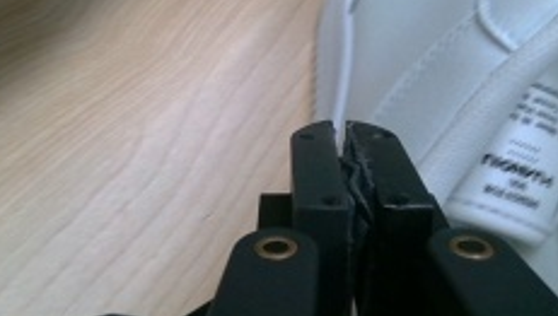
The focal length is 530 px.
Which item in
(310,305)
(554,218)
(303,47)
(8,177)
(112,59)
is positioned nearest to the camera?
(310,305)

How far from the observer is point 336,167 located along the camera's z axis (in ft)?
0.308

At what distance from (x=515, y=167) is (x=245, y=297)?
0.089m

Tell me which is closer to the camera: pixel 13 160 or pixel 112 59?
pixel 13 160

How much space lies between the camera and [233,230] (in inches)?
6.80

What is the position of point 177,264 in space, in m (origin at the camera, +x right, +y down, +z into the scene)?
(-0.032, 0.033, 0.164)

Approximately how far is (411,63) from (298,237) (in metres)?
0.081

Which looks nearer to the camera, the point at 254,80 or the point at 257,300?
the point at 257,300

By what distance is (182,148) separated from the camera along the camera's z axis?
0.180 metres

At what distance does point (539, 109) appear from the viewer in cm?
13.0

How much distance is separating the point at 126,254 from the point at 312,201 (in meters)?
0.097

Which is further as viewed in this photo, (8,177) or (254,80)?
(254,80)

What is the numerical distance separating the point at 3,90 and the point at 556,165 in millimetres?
168

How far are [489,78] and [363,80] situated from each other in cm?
4.8

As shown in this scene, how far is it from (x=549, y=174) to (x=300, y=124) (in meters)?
0.091

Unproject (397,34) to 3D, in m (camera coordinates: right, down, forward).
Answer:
(0.036, -0.037, 0.158)

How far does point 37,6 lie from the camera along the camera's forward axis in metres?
0.190

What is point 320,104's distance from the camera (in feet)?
0.608

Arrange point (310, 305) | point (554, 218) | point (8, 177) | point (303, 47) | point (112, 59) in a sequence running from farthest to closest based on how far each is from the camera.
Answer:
point (303, 47), point (112, 59), point (8, 177), point (554, 218), point (310, 305)

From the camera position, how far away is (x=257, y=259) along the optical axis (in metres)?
0.072

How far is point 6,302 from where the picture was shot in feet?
0.485

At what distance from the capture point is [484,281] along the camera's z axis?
6.6cm

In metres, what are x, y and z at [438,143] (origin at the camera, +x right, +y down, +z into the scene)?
(0.037, -0.003, 0.121)
